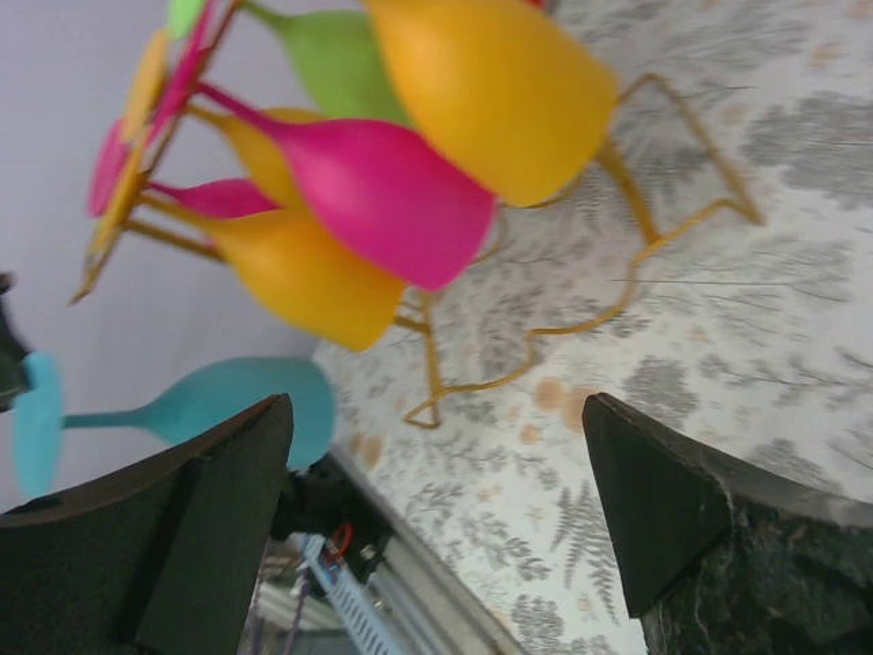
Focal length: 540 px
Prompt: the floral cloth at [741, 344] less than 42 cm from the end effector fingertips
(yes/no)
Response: Yes.

